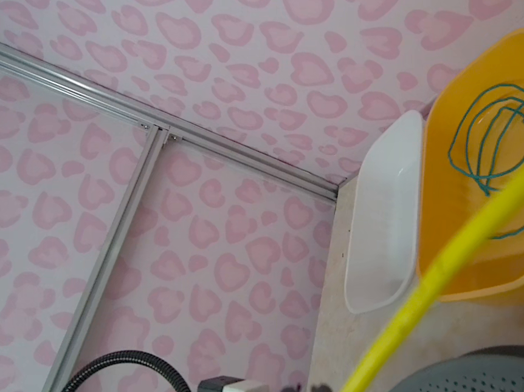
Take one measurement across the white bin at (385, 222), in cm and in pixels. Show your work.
Real size ≈ 24.1 cm
Edges: (378, 309), (388, 127)
Size in pixels = √((388 − 378)² + (309 − 127)²) = 182 px
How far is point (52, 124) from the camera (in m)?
0.778
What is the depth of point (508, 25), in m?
0.507
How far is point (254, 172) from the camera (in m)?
0.905
